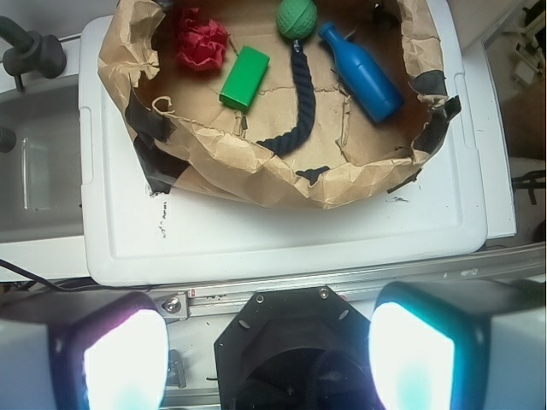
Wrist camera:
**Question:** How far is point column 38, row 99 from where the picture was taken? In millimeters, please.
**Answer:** The camera is 309 mm from point column 38, row 99.

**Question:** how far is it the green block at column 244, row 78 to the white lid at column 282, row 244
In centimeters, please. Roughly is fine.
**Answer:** Straight line: 17 cm.

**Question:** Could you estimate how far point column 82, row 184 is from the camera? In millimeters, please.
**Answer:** 296 mm.

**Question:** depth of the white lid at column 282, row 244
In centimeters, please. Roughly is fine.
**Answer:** It's about 29 cm away.

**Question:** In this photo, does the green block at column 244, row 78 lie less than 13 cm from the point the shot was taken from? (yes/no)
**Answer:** No

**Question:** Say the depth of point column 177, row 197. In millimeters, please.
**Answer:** It's about 295 mm away.

